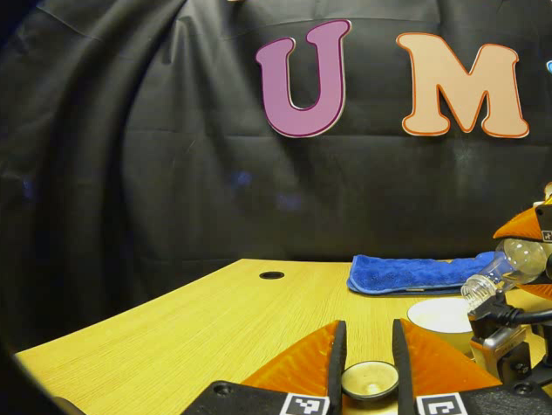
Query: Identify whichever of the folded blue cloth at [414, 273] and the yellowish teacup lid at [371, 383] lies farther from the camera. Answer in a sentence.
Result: Of the folded blue cloth at [414, 273] and the yellowish teacup lid at [371, 383], the one sitting further away is the folded blue cloth.
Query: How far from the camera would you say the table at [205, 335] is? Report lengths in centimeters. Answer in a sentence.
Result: The table at [205, 335] sits 31.4 cm from the camera.
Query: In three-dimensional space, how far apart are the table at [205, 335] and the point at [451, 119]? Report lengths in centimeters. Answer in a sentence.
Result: The Euclidean distance from the table at [205, 335] to the point at [451, 119] measures 67.2 cm.
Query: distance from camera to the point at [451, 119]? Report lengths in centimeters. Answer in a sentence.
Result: The point at [451, 119] sits 52.5 cm from the camera.
